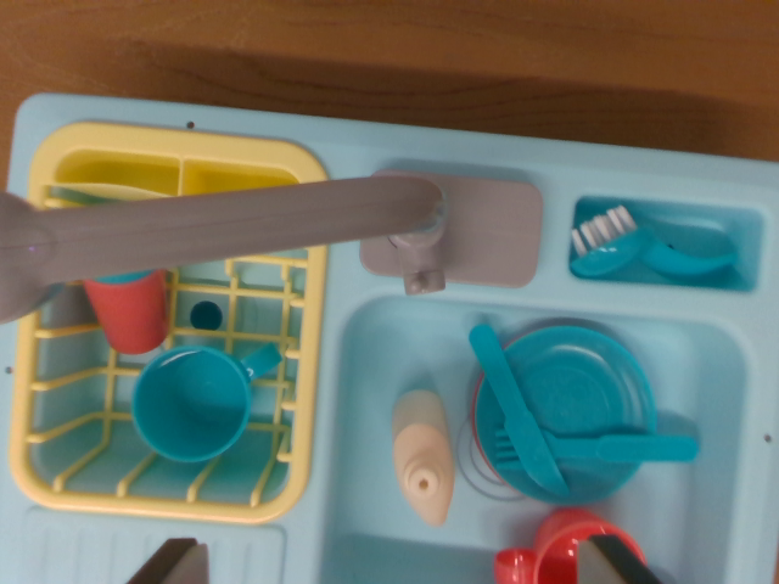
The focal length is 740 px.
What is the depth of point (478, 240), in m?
0.35
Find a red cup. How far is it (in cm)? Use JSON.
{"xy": [130, 309], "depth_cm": 37.7}
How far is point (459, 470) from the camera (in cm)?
43.1
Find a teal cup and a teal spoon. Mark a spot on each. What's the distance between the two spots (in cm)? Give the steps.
Teal cup: at (192, 392), depth ≈ 42.0 cm
Teal spoon: at (526, 437), depth ≈ 41.5 cm
Offset across the image ≈ 18.9 cm
Depth offset = 42.0 - 41.5 = 0.5 cm
Distance = sqrt(offset across the image^2 + depth offset^2) = sqrt(18.9^2 + 0.5^2) = 18.9 cm
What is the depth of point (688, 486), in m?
0.42
